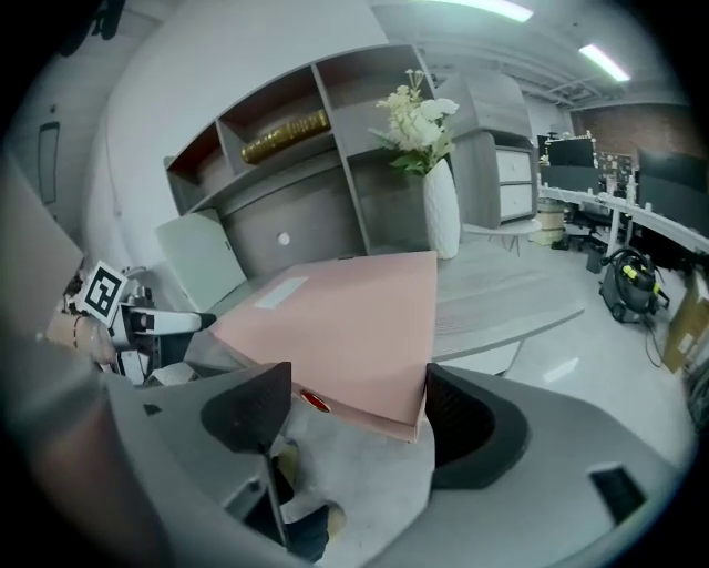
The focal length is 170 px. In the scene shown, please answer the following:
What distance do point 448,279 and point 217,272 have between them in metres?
0.707

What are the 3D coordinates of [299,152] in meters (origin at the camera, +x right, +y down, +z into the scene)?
(-0.145, -0.345, 0.361)

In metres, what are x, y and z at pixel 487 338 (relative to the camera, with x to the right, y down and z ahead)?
(0.141, 0.058, 0.146)

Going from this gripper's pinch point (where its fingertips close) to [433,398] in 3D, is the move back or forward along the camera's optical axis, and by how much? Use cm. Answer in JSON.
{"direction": "back", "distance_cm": 3.6}

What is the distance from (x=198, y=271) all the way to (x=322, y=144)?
54.9 centimetres

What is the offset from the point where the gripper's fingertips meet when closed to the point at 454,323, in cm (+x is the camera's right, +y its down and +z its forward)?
(12.7, -0.6, 7.5)

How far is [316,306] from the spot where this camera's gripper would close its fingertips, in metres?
0.091

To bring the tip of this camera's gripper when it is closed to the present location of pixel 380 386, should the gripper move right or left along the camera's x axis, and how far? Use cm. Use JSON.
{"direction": "right", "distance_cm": 2.1}

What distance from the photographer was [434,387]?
71mm

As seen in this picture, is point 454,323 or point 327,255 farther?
point 327,255

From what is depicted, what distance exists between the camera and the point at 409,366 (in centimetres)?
9.0

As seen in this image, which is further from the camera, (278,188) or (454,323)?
(278,188)

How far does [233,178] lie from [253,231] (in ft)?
0.768

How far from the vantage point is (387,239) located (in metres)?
0.554

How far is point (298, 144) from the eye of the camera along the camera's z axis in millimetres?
320

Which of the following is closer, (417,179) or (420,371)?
(420,371)

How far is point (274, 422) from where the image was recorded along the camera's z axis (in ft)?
0.207

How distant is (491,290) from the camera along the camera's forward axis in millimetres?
209

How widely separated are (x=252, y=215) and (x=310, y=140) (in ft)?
1.199

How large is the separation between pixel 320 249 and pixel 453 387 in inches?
22.86

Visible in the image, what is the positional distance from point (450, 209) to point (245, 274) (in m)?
0.780

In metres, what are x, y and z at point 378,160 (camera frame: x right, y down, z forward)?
(0.069, -0.365, 0.426)

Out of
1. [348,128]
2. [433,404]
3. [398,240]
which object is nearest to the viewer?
[433,404]

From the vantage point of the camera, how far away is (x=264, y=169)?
380mm

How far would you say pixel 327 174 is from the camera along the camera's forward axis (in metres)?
0.462

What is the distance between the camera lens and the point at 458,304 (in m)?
0.208

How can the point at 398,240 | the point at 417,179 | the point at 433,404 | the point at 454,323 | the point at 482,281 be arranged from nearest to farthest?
the point at 433,404 → the point at 454,323 → the point at 482,281 → the point at 417,179 → the point at 398,240
